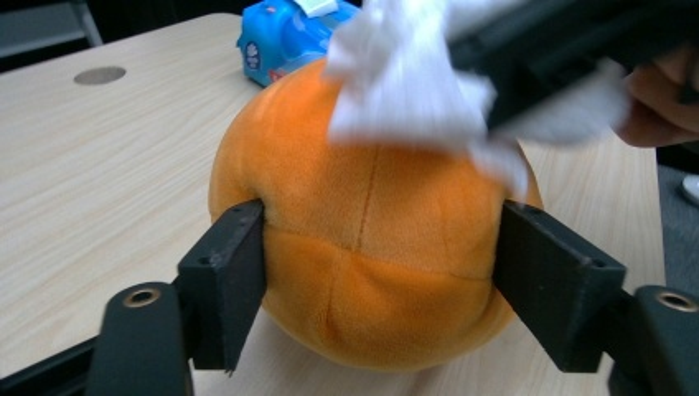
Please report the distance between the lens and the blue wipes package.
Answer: 314 mm.
